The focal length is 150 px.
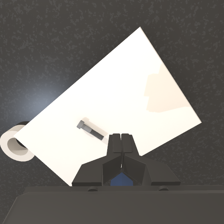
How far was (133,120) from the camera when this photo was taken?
0.162 m

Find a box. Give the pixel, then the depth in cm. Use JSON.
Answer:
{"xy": [110, 108], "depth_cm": 15.9}

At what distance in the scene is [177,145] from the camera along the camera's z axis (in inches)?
8.78

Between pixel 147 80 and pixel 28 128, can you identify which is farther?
pixel 28 128

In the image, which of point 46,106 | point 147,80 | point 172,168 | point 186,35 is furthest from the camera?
point 172,168

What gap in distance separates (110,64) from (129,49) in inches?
0.89

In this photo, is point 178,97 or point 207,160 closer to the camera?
point 178,97

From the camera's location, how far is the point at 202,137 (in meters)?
0.214

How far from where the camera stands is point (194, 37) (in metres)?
0.168

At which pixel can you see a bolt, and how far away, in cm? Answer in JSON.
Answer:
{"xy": [89, 130], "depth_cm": 16.3}

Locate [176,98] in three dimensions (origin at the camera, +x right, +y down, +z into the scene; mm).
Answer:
(65, -14, 149)

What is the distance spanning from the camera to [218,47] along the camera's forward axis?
0.557 feet

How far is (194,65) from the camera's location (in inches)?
7.06

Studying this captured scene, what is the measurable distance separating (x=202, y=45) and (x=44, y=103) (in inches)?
8.49

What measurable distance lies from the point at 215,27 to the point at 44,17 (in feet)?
0.633

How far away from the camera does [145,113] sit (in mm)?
158

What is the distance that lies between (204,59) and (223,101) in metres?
0.063

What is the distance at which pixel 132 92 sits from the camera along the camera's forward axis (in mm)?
150

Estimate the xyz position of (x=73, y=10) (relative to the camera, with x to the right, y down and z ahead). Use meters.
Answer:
(-0.044, -0.115, 0.167)
